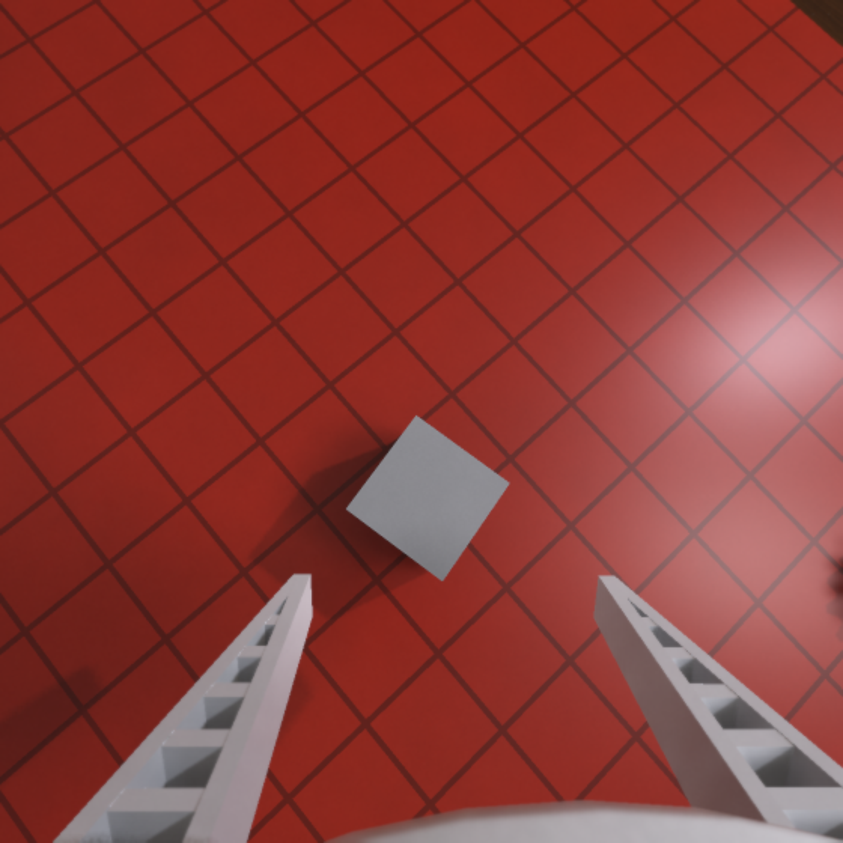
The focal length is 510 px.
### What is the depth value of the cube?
Roughly 15.5 cm.

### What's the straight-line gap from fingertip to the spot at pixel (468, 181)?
The gap is 17.7 cm.

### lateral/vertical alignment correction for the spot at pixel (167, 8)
Roughly 11.8 cm to the left and 18.7 cm up.

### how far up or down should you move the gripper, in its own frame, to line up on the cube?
Jog 0.4 cm up.

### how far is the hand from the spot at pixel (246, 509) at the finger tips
Around 10.4 cm to the spot at pixel (246, 509).

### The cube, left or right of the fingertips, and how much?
0.5 cm to the left, more or less.

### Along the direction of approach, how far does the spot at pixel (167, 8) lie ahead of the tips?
16.9 cm.

